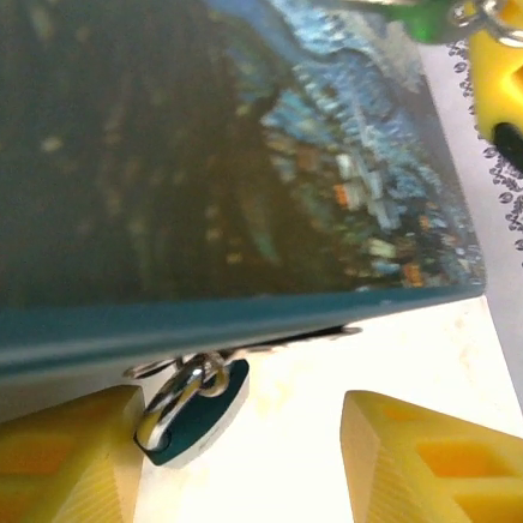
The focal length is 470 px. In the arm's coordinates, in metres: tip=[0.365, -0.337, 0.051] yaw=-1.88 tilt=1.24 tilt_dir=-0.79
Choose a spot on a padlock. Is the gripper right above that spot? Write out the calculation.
Padlock: pixel (214, 419)
Spot straight below the gripper: (205, 417)
Offset right in the picture ≈ 0.002 m
Offset up in the picture ≈ 0.000 m
Picture right, in the arm's axes = (cos(yaw), sin(yaw)) = (cos(-1.88), sin(-1.88)) = (-0.304, -0.953)
Picture up, in the arm's axes = (-sin(yaw), cos(yaw)) = (0.953, -0.304)
Move = offset right × picture right + offset up × picture up = 0.002 × (-0.304, -0.953) + 0.000 × (0.953, -0.304) = (-0.001, -0.002) m
New position = tip + move = (0.365, -0.337) + (-0.001, -0.002) = (0.364, -0.339) m
Length of the move = √((-0.001)² + (-0.002)²) = 0.002 m
Lined up (within 0.02 m)? 0.002 < 0.02, so yes
